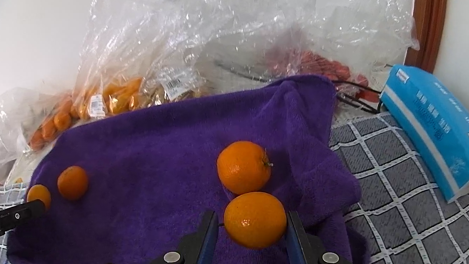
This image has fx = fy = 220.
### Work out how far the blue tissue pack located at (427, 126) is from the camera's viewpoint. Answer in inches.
6.3

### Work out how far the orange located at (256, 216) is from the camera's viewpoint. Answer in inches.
4.0

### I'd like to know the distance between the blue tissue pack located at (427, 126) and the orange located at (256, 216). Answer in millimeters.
191

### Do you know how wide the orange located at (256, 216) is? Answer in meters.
0.032

